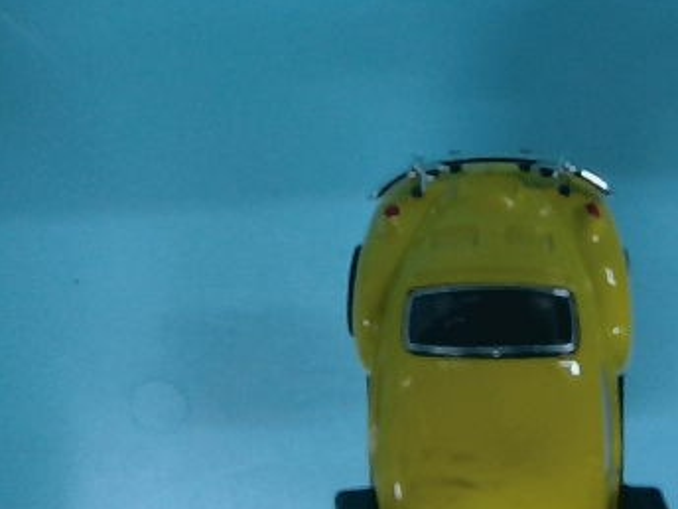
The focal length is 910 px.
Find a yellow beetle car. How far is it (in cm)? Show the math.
Pixel: (489, 296)
Endpoints: (369, 422), (621, 422)
Size in the image = 621 - 369 = 252 px
Actual size ≈ 4.0 cm
Distance from the camera = focal length * actual size / size in the image = 910 * 4.0 / 252 = 14.4 cm
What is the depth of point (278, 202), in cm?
20.8
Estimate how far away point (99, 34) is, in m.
0.20
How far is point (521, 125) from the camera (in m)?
0.21
